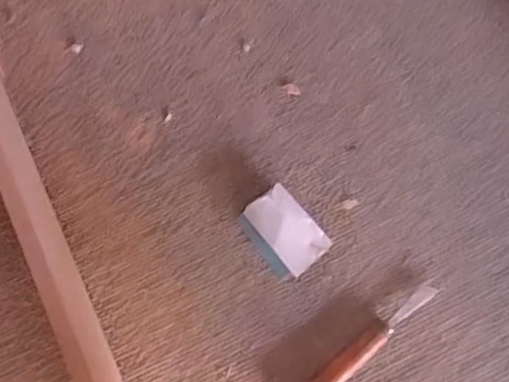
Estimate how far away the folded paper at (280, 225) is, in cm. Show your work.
Opposite edges: (254, 200), (311, 267)
Physical size ≈ 7.1 cm
Size in pixels = √((311 − 254)² + (267 − 200)²) = 88 px
Focal length ≈ 560 px
Depth = focal length × physical size ÷ size in pixels = 560 × 7.1 ÷ 88 = 45.2 cm
